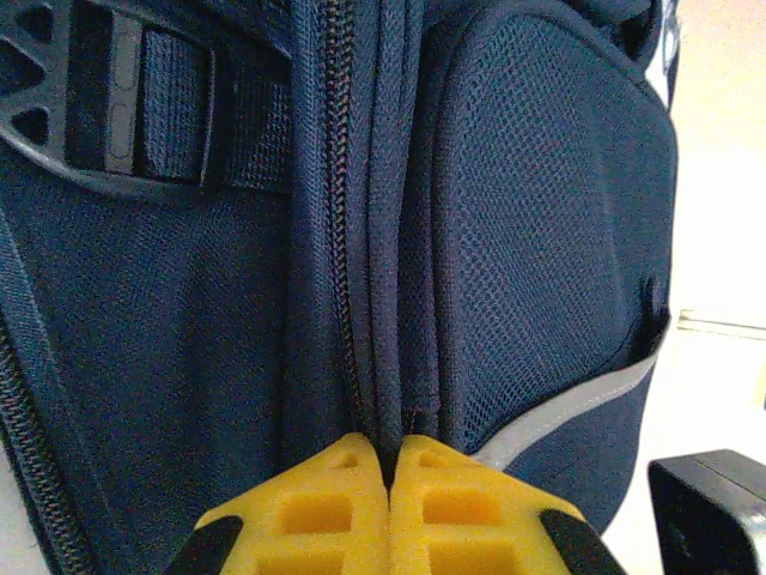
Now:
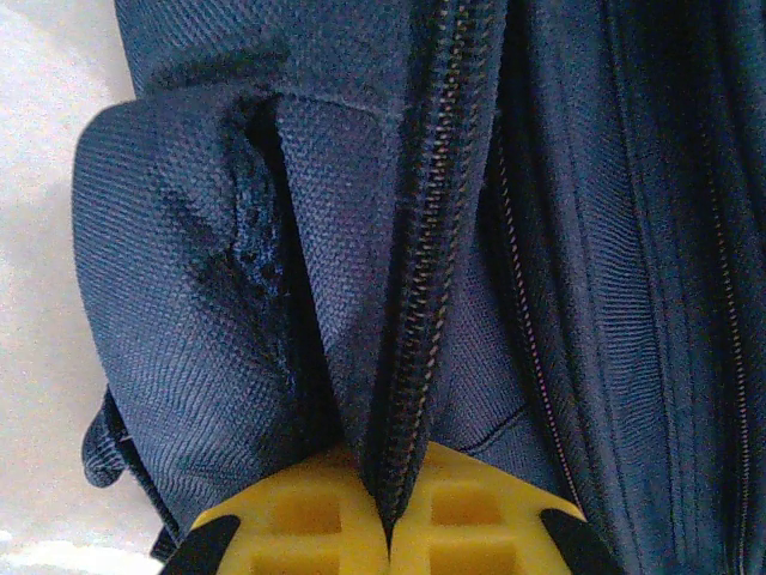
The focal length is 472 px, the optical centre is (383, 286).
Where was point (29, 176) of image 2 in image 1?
out of view
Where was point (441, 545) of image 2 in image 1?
on the gripper
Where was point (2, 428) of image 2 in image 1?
out of view
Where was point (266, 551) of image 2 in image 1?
on the gripper
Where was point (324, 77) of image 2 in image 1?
out of view
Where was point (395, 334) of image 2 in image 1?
moved
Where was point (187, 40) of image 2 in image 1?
out of view
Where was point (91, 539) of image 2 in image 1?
out of view
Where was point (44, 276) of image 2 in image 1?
out of view
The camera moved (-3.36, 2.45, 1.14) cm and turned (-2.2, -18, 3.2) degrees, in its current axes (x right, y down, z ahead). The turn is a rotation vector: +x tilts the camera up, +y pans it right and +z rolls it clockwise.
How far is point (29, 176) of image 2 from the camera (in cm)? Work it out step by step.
In image 1: out of view, so can't triangulate
Depth ≈ 9.1 cm
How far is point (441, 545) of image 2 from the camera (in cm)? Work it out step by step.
In image 1: it moves with the camera, so can't triangulate
Depth ≈ 5.8 cm
